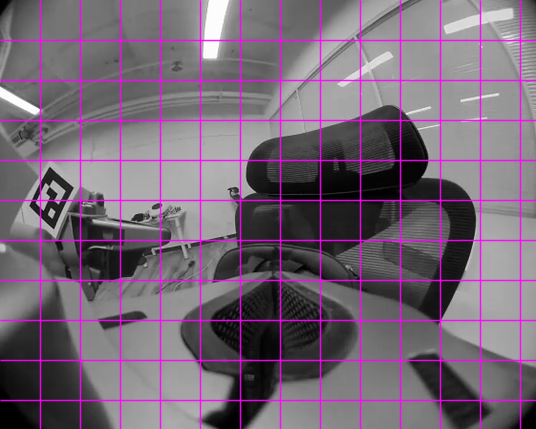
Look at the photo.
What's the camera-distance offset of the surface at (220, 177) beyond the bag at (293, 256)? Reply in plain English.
The depth gap between the bag at (293, 256) and the farther surface at (220, 177) is 2.34 m.
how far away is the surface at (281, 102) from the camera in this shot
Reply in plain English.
The surface at (281, 102) sits 1.98 m from the camera.
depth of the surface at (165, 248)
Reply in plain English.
In camera coordinates, the surface at (165, 248) has a depth of 2.35 m.
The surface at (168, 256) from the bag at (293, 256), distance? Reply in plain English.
From the surface at (168, 256) to the bag at (293, 256) it is 2.72 m.
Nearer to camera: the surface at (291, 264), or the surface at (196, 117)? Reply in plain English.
For the surface at (291, 264) versus the surface at (196, 117), closer to the camera is the surface at (291, 264).
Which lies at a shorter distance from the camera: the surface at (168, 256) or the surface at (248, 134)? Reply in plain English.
Of the surface at (248, 134) and the surface at (168, 256), the one nearer the lens is the surface at (168, 256).
